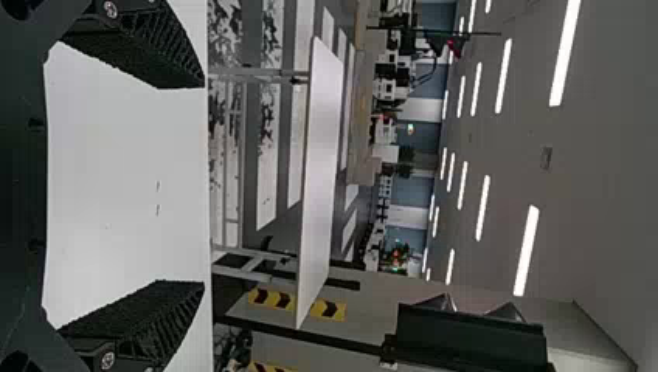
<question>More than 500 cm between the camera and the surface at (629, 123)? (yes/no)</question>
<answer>No</answer>
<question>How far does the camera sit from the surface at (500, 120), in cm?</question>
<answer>583.1 cm</answer>
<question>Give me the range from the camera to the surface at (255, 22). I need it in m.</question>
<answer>2.322 m</answer>
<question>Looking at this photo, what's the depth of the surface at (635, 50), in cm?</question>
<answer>257.2 cm</answer>
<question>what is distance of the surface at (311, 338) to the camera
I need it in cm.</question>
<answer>175.1 cm</answer>
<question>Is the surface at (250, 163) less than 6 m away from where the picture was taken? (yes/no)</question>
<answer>Yes</answer>
